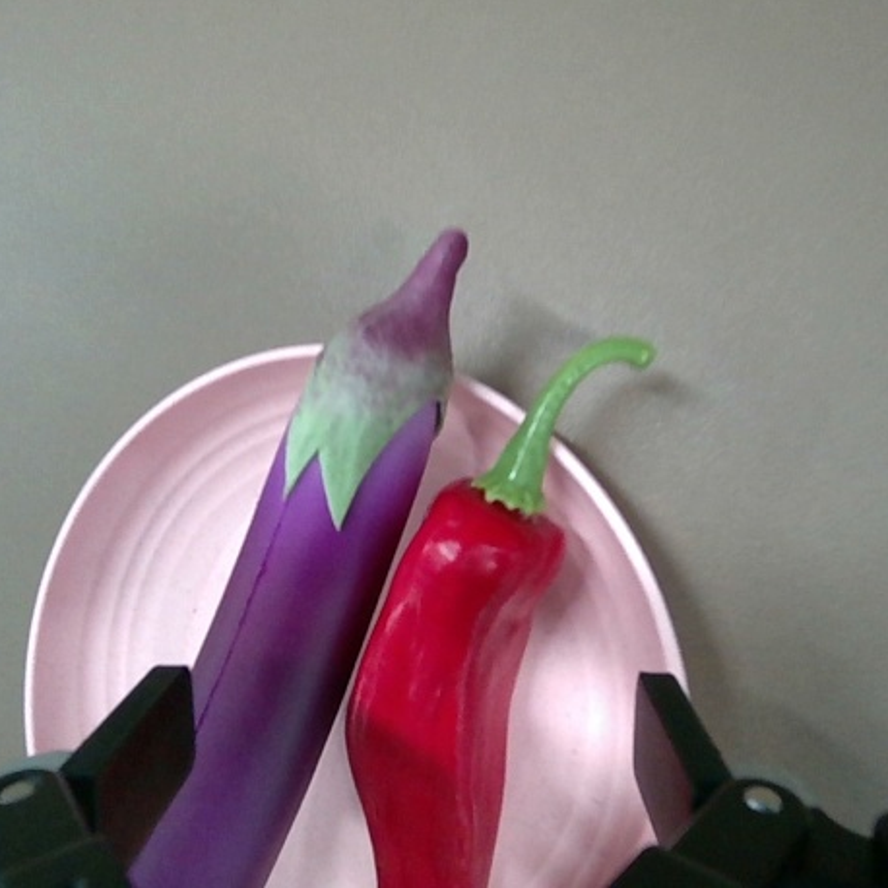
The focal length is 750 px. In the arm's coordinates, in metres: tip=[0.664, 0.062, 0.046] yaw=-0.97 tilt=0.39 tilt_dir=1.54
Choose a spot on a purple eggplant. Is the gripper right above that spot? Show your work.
Purple eggplant: at (322, 578)
Where the gripper would land: (421, 710)
Gap right in the picture ~ -0.020 m
Gap up in the picture ~ 0.029 m
Picture right, in the arm's axes = (cos(yaw), sin(yaw)) = (cos(-0.97), sin(-0.97)) = (0.565, -0.825)
Picture up, in the arm's axes = (-sin(yaw), cos(yaw)) = (0.825, 0.565)
Move = gap right * picture right + gap up * picture up = -0.020 * (0.565, -0.825) + 0.029 * (0.825, 0.565) = (0.013, 0.033) m
Goal = tip + move = (0.664, 0.062) + (0.013, 0.033) = (0.677, 0.095) m
Distance to move = sqrt(0.013**2 + 0.033**2) = 0.035 m
Lined up (within 0.02 m)? 0.035 >= 0.02, so no
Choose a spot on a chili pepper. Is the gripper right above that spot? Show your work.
Chili pepper: at (446, 666)
Where the gripper would land: (421, 710)
Gap right in the picture ~ 0.006 m
Gap up in the picture ~ 0.009 m
Picture right, in the arm's axes = (cos(yaw), sin(yaw)) = (cos(-0.97), sin(-0.97)) = (0.565, -0.825)
Picture up, in the arm's axes = (-sin(yaw), cos(yaw)) = (0.825, 0.565)
Move = gap right * picture right + gap up * picture up = 0.006 * (0.565, -0.825) + 0.009 * (0.825, 0.565) = (0.011, 0.000) m
Goal = tip + move = (0.664, 0.062) + (0.011, 0.000) = (0.675, 0.062) m
Distance to move = sqrt(0.011**2 + 0.000**2) = 0.011 m
Lined up (within 0.02 m)? 0.011 < 0.02, so yes
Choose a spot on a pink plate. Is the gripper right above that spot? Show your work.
Pink plate: at (148, 539)
Where the gripper would land: (421, 710)
Gap right in the picture ~ -0.105 m
Gap up in the picture ~ 0.039 m
Picture right, in the arm's axes = (cos(yaw), sin(yaw)) = (cos(-0.97), sin(-0.97)) = (0.565, -0.825)
Picture up, in the arm's axes = (-sin(yaw), cos(yaw)) = (0.825, 0.565)
Move = gap right * picture right + gap up * picture up = -0.105 * (0.565, -0.825) + 0.039 * (0.825, 0.565) = (-0.027, 0.109) m
Goal = tip + move = (0.664, 0.062) + (-0.027, 0.109) = (0.637, 0.171) m
Distance to move = sqrt((-0.027)**2 + 0.109**2) = 0.112 m
Lined up (within 0.02 m)? 0.112 >= 0.02, so no
